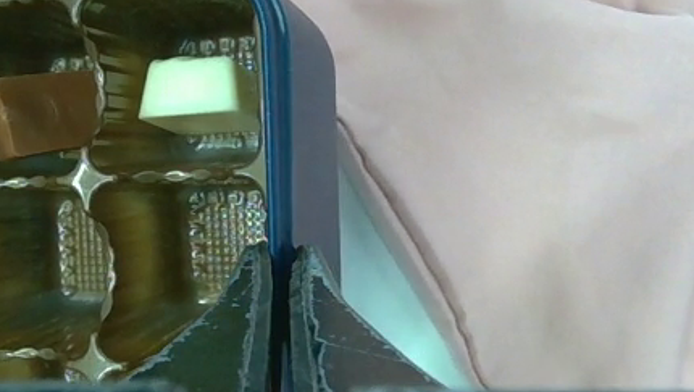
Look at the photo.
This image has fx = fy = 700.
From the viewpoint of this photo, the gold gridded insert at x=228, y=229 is 20 centimeters away.
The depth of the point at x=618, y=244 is 30 centimeters.
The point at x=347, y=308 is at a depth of 10 centimeters.
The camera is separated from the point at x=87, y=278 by 21 centimeters.
